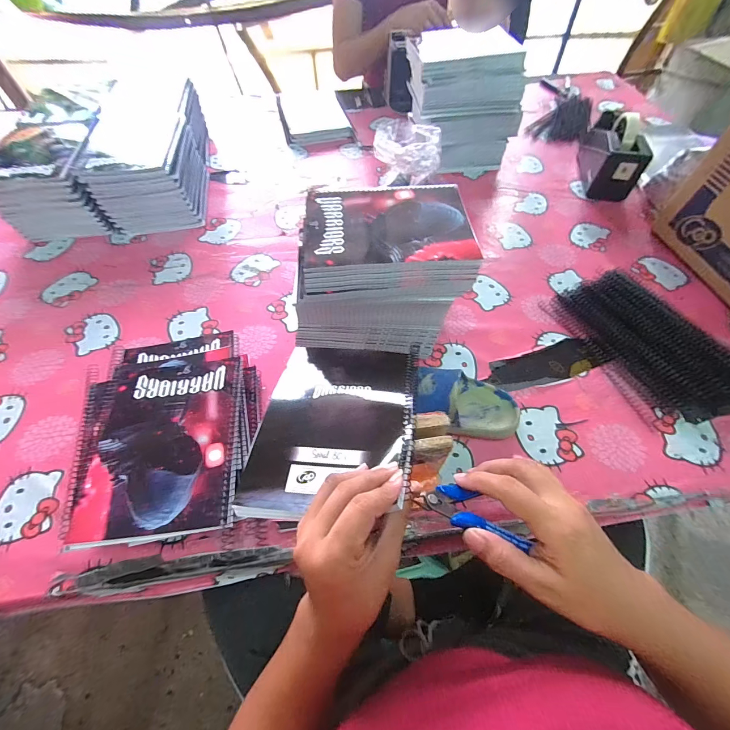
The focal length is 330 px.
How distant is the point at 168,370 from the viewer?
42.8 centimetres

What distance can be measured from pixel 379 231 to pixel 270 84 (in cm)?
152.8

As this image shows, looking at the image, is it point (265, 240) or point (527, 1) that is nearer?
point (265, 240)

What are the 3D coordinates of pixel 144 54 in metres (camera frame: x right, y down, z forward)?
(-0.836, -1.180, 1.264)

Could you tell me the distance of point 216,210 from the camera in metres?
0.702

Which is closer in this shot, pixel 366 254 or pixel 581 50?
pixel 366 254

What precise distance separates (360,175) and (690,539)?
1513 millimetres

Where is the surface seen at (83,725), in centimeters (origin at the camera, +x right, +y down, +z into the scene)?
(-80.4, 102.7, 95.0)

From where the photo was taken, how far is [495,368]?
48.5 centimetres

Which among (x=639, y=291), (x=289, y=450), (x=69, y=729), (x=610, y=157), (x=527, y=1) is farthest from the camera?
(x=527, y=1)

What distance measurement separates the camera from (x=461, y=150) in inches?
29.00

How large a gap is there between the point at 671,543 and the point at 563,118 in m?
1.352

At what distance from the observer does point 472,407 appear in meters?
0.438

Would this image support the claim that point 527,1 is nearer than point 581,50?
Yes

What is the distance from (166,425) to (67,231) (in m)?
0.555

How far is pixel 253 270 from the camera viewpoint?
1.982ft

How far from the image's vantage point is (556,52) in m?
1.513

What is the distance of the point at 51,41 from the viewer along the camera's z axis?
111.7 centimetres

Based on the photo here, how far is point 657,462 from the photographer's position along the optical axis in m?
0.411

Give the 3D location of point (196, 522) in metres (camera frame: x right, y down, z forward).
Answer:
(-0.167, 0.156, 0.330)

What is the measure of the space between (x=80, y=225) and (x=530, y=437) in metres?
0.879

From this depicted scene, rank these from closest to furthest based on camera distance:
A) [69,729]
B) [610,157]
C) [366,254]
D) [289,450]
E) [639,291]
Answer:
[289,450] → [366,254] → [639,291] → [610,157] → [69,729]

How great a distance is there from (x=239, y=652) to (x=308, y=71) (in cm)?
191.6
